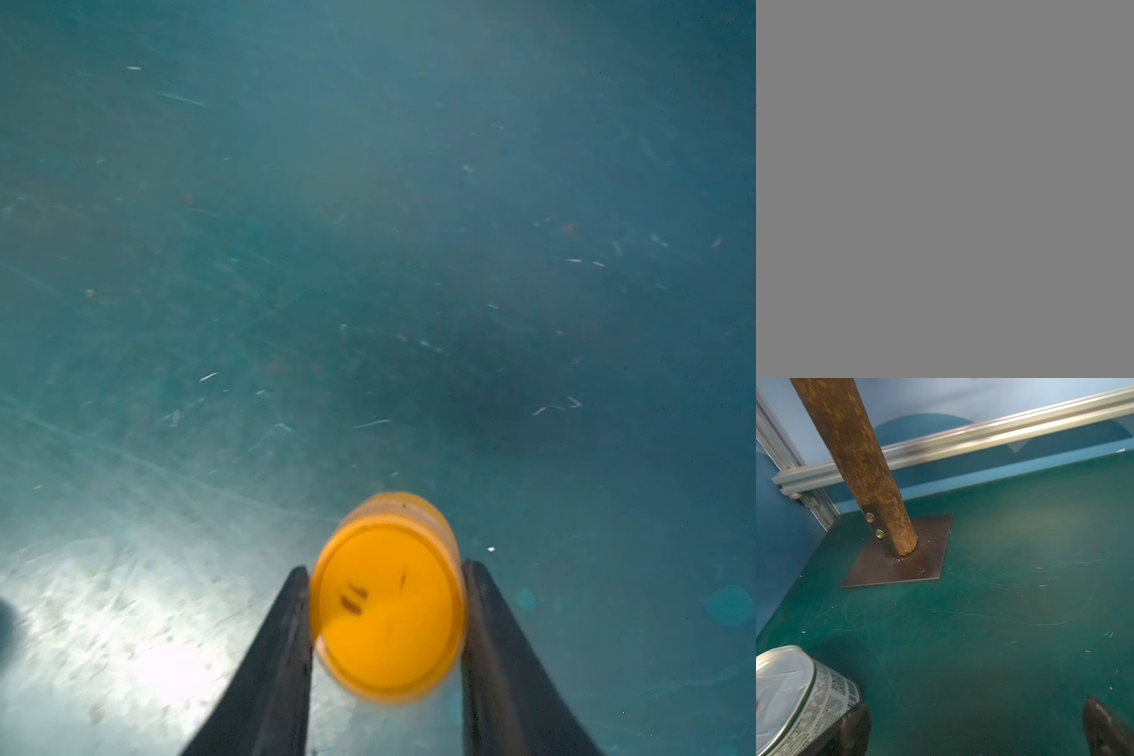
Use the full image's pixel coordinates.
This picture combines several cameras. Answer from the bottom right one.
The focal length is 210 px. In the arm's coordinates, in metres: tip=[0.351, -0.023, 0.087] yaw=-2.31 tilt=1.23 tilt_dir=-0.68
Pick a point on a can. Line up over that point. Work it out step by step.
Can: pixel (767, 702)
Where the gripper would land: (992, 739)
Gap right in the image ≈ -0.151 m
Gap up in the image ≈ 0.017 m
Image right, in the arm's axes = (cos(yaw), sin(yaw)) = (cos(-2.31), sin(-2.31)) = (-0.674, -0.739)
Image up, in the arm's axes = (-sin(yaw), cos(yaw)) = (0.739, -0.674)
Move = gap right * image right + gap up * image up = -0.151 * (-0.674, -0.739) + 0.017 * (0.739, -0.674) = (0.114, 0.100) m
New position = tip + move = (0.351, -0.023) + (0.114, 0.100) = (0.465, 0.077) m
Length of the move = sqrt(0.114^2 + 0.100^2) = 0.152 m
Lined up already (within 0.02 m)? 0.152 >= 0.02, so no
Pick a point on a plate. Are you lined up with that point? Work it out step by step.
Plate: pixel (918, 564)
Where the gripper would land: (992, 739)
Gap right in the image ≈ -0.086 m
Gap up in the image ≈ 0.182 m
Image right, in the arm's axes = (cos(yaw), sin(yaw)) = (cos(-2.31), sin(-2.31)) = (-0.674, -0.739)
Image up, in the arm's axes = (-sin(yaw), cos(yaw)) = (0.739, -0.674)
Move = gap right * image right + gap up * image up = -0.086 * (-0.674, -0.739) + 0.182 * (0.739, -0.674) = (0.192, -0.059) m
New position = tip + move = (0.351, -0.023) + (0.192, -0.059) = (0.543, -0.082) m
Length of the move = sqrt(0.192^2 + (-0.059)^2) = 0.201 m
Lined up (within 0.02 m)? 0.201 >= 0.02, so no
